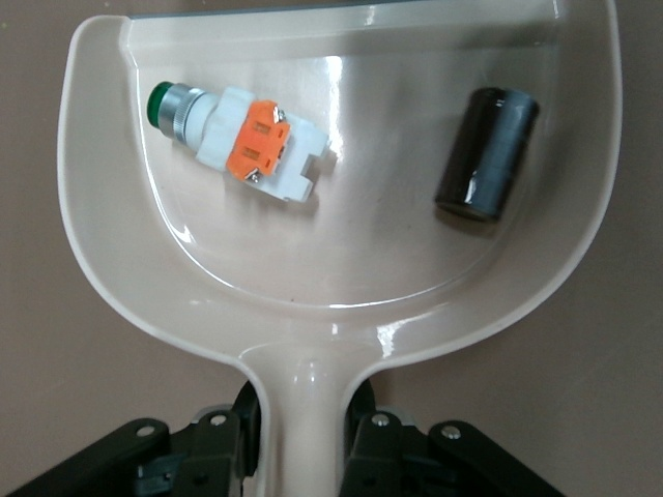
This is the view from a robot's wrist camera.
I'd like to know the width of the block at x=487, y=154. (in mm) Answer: 31 mm.
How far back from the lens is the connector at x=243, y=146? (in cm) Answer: 18.1 cm.
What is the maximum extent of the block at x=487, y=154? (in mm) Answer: 58 mm.
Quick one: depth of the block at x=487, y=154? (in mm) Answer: 175 mm.
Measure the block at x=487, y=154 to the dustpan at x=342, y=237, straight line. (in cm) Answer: 7.6 cm.
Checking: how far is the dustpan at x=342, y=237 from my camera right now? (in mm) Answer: 200 mm.
